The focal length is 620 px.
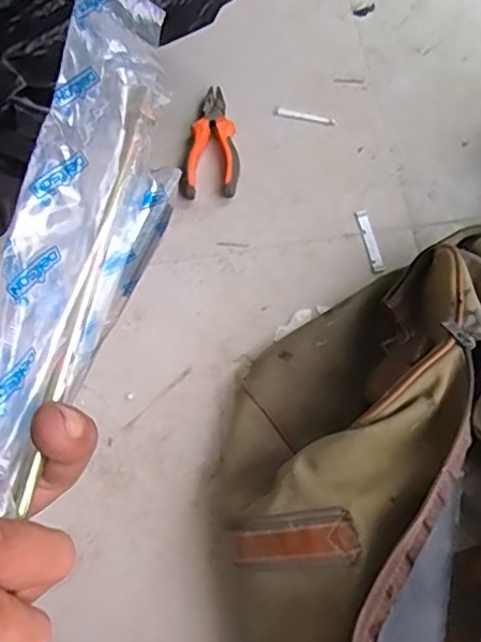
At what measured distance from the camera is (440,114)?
71.2 cm

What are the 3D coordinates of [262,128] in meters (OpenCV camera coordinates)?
(0.027, -0.234, 0.740)

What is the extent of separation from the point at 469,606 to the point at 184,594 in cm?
23.8

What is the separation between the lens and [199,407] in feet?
1.98

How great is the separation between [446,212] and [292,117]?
8.59 inches

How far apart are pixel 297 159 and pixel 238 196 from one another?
86mm

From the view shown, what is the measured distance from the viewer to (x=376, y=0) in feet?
2.66

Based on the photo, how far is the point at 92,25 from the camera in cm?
23.9

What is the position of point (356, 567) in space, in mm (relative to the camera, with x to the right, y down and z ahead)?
(78, 167, 426)

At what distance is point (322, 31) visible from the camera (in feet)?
2.62

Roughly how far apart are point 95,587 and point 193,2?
0.55m

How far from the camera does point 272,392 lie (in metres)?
0.57

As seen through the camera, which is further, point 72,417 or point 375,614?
point 375,614

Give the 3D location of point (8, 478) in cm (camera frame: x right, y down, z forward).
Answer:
(-8.1, 5.4, 21.7)

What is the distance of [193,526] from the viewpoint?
1.833 feet

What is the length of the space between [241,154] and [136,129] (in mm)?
488

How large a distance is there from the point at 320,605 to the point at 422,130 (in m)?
0.52

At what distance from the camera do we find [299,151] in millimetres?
723

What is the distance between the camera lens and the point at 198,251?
2.200ft

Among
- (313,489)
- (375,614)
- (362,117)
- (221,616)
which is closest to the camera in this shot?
(375,614)

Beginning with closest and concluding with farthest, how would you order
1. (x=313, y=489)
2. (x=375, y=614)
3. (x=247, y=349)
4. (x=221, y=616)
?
(x=375, y=614) → (x=313, y=489) → (x=221, y=616) → (x=247, y=349)

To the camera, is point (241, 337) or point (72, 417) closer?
point (72, 417)

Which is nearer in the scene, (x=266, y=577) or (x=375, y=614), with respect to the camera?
(x=375, y=614)
